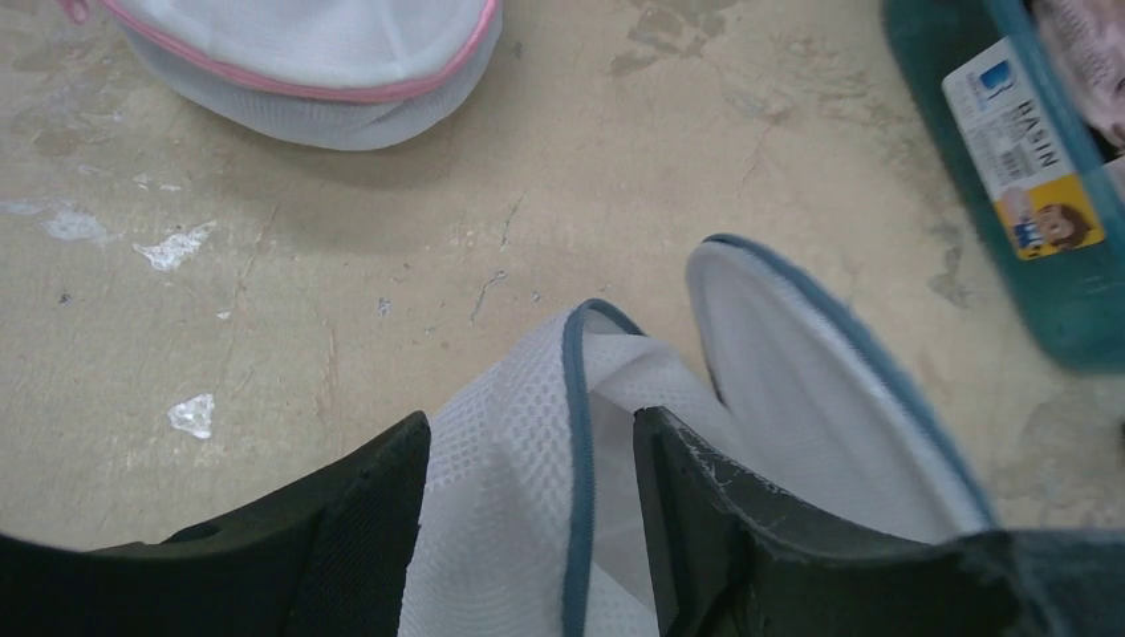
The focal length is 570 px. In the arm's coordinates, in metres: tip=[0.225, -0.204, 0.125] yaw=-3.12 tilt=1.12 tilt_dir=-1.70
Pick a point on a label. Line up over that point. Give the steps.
Label: at (1020, 159)
Spot straight below the gripper: (537, 421)
Offset right in the picture ≈ 0.297 m
Offset up in the picture ≈ 0.163 m
Picture right, in the arm's axes = (cos(yaw), sin(yaw)) = (cos(-3.12), sin(-3.12)) = (-1.000, -0.022)
Picture up, in the arm's axes = (-sin(yaw), cos(yaw)) = (0.022, -1.000)
Move = offset right * picture right + offset up * picture up = 0.297 * (-1.000, -0.022) + 0.163 * (0.022, -1.000) = (-0.293, -0.170) m
Goal = tip + move = (0.225, -0.204) + (-0.293, -0.170) = (-0.068, -0.374) m
Distance to move = sqrt((-0.293)^2 + (-0.170)^2) = 0.339 m
Lined up already (within 0.02 m)? 0.339 >= 0.02, so no
